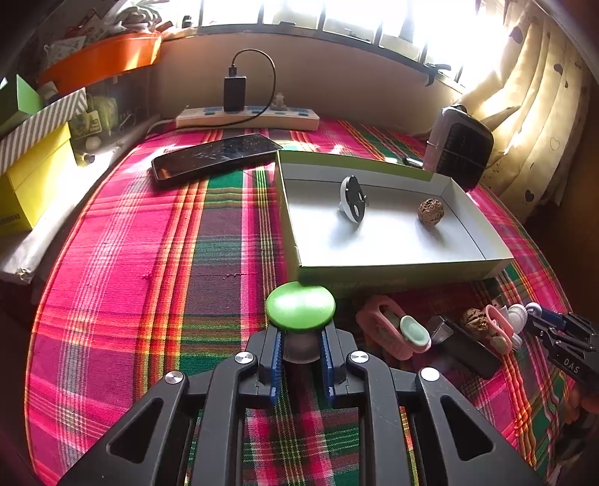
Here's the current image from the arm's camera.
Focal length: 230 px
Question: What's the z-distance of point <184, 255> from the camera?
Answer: ~0.156 m.

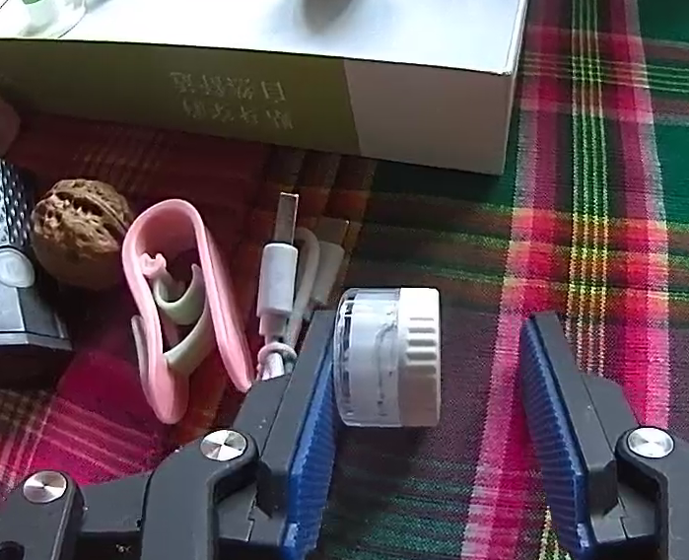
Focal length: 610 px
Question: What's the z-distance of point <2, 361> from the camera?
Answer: ~0.126 m.

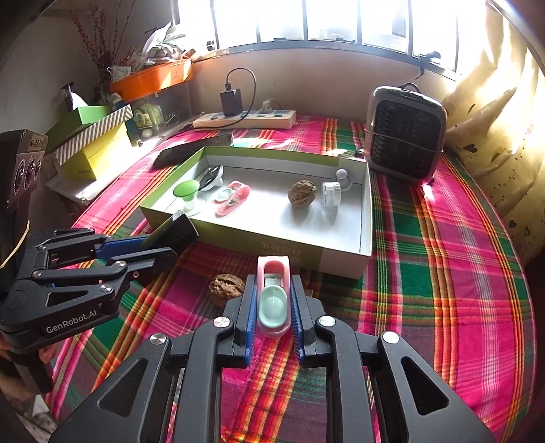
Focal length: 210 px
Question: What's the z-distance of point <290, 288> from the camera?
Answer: ~0.108 m.

